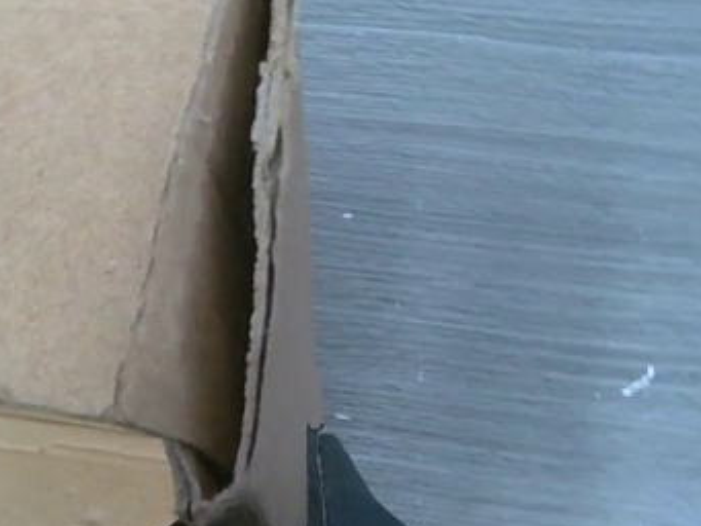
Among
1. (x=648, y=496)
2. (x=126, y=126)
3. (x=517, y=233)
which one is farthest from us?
(x=517, y=233)

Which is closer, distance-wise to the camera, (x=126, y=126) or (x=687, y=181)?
(x=126, y=126)

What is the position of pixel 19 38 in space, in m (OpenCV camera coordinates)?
(-0.034, -0.023, 0.084)

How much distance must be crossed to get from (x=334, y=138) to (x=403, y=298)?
0.193 feet

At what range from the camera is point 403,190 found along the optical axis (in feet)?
0.864

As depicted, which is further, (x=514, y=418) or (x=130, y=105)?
(x=514, y=418)

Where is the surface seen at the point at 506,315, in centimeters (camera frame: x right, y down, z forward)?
(4.7, 1.6, 25.0)

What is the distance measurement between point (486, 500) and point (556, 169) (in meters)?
0.106

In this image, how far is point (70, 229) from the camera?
7.3cm

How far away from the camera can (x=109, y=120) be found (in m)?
0.079

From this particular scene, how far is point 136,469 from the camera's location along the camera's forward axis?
24.0 cm

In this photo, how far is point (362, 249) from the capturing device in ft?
0.846

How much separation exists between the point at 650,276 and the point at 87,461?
18.2 centimetres

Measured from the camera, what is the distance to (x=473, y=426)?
0.240 metres

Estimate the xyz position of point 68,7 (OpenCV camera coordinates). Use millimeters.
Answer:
(-30, -27, 86)

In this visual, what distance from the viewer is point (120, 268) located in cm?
7.1

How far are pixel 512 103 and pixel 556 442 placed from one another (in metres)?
0.109

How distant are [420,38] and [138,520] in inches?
7.13

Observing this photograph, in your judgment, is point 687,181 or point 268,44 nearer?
point 268,44

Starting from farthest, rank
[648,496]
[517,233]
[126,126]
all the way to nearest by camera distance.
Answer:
[517,233] > [648,496] > [126,126]

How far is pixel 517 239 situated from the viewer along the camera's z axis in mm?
257

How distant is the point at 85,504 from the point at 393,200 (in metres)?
0.136

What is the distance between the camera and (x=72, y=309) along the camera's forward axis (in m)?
0.068
